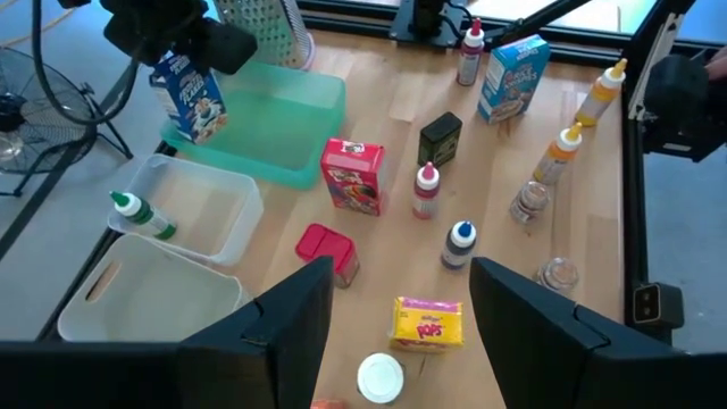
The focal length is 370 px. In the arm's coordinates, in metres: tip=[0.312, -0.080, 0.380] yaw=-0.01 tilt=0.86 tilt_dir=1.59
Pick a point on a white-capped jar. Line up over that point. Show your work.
White-capped jar: at (381, 375)
Going straight down, the gripper lands at: (388, 369)
Error right in the image ≈ -0.007 m
Error up in the image ≈ -0.005 m
Image right, in the arm's axes = (cos(yaw), sin(yaw)) = (cos(-0.01), sin(-0.01)) = (1.000, -0.010)
Image up, in the arm's axes = (-sin(yaw), cos(yaw)) = (0.010, 1.000)
Move = error right * image right + error up * image up = -0.007 * (1.000, -0.010) + (-0.005) * (0.010, 1.000) = (-0.007, -0.005) m
Goal = tip + move = (0.312, -0.080) + (-0.007, -0.005) = (0.305, -0.085) m
Distance to move = sqrt((-0.007)^2 + (-0.005)^2) = 0.009 m
Lined up before moving (within 0.02 m)? 0.009 < 0.02, so yes
